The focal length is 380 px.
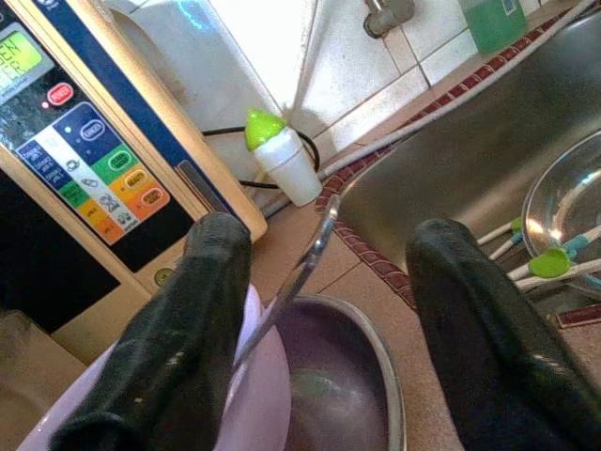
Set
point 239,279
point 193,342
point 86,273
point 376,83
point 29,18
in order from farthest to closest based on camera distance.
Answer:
point 376,83, point 86,273, point 29,18, point 239,279, point 193,342

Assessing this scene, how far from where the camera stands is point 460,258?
3.11 inches

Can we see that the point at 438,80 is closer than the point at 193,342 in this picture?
No

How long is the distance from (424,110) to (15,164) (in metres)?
0.41

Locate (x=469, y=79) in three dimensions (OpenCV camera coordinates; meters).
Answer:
(0.195, -0.174, 0.445)

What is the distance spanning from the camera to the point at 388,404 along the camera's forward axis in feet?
0.41

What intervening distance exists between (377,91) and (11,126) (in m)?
0.40

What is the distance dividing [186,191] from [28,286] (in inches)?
6.00

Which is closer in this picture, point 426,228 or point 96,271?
point 426,228

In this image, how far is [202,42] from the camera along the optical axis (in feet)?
1.45

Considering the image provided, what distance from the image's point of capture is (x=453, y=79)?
48.0 cm

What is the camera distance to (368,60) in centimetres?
48.7

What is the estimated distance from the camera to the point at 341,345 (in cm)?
18.0

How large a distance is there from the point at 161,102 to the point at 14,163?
0.12 metres

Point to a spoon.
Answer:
(296, 276)

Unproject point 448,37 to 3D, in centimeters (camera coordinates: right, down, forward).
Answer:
(19.3, -25.3, 50.1)

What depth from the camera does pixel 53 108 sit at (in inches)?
11.17

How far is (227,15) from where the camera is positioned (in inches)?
17.35
